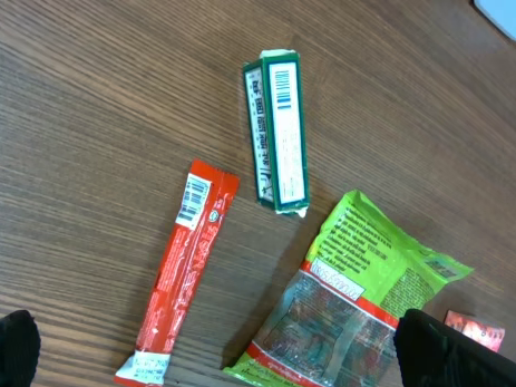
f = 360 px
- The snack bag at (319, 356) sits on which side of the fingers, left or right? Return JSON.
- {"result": "right"}
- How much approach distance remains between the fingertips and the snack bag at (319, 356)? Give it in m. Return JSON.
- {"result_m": 0.122}
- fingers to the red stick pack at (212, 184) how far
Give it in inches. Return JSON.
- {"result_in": 5.9}
